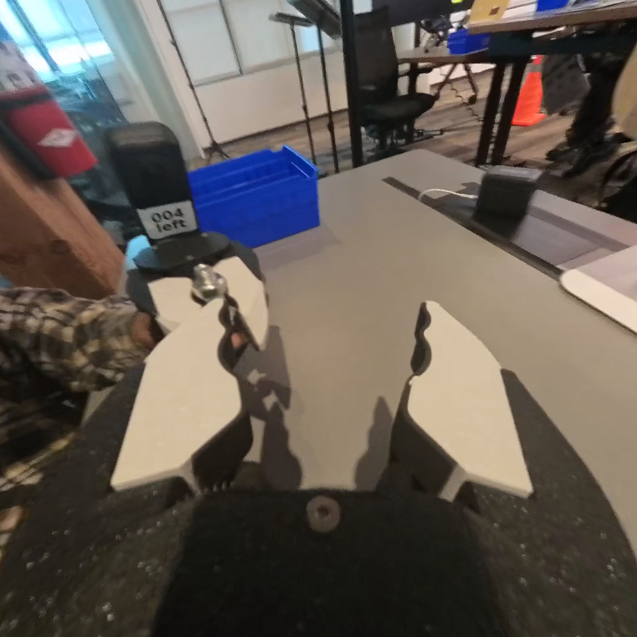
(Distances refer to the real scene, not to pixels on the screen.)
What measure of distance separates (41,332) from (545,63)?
310.7 centimetres

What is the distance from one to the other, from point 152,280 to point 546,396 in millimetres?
341

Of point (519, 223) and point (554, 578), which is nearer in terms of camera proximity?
point (554, 578)

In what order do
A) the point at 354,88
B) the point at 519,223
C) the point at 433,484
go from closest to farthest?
the point at 433,484 < the point at 519,223 < the point at 354,88

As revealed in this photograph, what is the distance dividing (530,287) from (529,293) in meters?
0.012

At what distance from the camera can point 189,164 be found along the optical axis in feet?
13.109

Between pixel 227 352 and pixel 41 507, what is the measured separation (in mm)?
55

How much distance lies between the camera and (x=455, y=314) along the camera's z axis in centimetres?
33.3

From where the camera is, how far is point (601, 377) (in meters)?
0.251

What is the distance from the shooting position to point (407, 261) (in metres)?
0.420

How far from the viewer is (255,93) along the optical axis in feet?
13.595

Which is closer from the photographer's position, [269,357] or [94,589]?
[94,589]

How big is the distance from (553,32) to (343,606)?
2572mm

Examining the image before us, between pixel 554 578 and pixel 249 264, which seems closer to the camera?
pixel 554 578

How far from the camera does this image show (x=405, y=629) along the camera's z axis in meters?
0.038

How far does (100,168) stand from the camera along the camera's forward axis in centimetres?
213.6

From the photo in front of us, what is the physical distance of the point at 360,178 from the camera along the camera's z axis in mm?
676

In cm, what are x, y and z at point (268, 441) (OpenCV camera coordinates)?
(-4.6, 11.6, 26.8)

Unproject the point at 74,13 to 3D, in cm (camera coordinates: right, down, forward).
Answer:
(-259.7, -325.9, 308.1)

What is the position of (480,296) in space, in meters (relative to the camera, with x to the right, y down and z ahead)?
(0.202, -0.028, 0.345)

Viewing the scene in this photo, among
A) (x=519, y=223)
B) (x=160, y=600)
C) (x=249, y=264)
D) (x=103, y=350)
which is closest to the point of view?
(x=160, y=600)

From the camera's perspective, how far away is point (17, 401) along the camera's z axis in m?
0.307

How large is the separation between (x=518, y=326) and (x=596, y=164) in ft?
9.072
